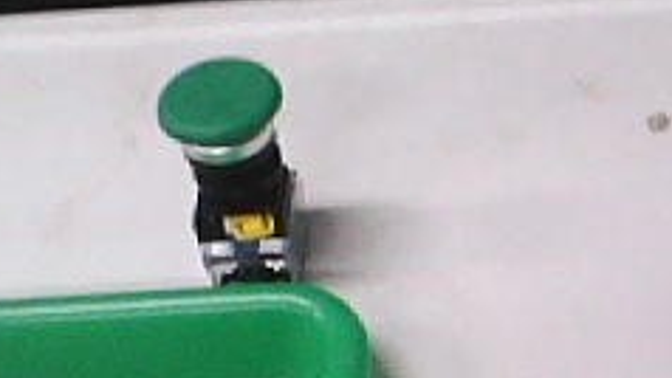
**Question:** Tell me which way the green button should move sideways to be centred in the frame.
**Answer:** Right

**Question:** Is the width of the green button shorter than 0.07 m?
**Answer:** Yes

